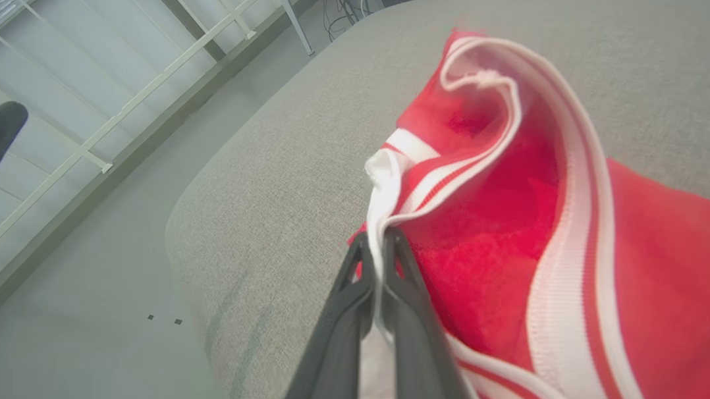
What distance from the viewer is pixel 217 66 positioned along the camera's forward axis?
1684 millimetres

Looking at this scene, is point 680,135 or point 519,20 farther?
point 519,20

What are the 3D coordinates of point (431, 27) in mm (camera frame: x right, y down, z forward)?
(90, -203, 382)

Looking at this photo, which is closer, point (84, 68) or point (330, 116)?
point (330, 116)

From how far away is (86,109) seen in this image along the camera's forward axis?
150.3 cm

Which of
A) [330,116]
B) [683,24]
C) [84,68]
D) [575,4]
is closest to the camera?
[683,24]

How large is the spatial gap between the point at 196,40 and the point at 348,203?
1.693 m

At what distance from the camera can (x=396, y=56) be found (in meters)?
0.378

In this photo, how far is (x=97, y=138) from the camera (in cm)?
157.1

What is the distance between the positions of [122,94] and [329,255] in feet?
5.773

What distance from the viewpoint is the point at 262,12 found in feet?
5.529

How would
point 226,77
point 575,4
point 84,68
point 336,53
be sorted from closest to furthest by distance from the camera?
point 575,4, point 336,53, point 84,68, point 226,77

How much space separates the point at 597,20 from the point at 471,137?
223mm

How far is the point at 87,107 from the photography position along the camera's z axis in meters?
1.498

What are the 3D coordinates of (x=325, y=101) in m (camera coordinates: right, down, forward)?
(-0.036, -0.119, 0.404)

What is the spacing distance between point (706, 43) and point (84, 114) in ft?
6.456

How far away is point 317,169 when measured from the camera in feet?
1.028

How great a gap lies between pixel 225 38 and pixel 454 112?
1851mm

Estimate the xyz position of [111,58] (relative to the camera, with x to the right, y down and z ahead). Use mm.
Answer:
(-1051, -608, 1451)

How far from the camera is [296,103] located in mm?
458

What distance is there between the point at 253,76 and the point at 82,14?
678 mm

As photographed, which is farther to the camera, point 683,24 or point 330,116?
point 330,116

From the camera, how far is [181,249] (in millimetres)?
389
